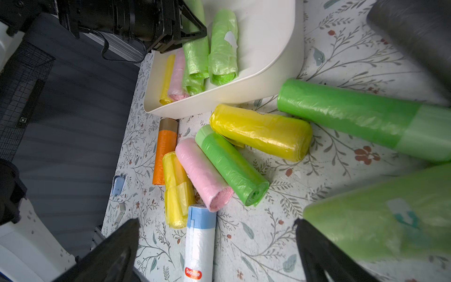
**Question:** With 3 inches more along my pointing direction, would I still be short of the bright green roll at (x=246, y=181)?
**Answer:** yes

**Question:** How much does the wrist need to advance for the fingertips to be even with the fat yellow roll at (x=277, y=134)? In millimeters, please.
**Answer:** around 111 millimeters

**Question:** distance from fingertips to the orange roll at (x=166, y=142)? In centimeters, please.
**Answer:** around 30.6 centimeters

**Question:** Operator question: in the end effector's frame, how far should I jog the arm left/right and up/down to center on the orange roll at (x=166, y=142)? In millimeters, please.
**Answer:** left 124 millimeters, then down 87 millimeters

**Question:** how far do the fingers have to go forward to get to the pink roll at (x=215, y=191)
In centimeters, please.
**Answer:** around 11.0 centimeters

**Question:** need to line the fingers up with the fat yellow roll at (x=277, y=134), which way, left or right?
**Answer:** right

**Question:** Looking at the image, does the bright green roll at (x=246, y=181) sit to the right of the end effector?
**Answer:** yes

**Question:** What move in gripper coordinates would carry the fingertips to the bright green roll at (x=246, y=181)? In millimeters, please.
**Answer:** right 35 millimeters, then down 50 millimeters, then forward 97 millimeters

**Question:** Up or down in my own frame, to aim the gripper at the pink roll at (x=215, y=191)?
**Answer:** down

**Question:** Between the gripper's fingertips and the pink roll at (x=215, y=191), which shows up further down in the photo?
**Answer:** the gripper's fingertips

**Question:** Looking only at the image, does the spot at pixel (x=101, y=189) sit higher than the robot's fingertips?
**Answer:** yes

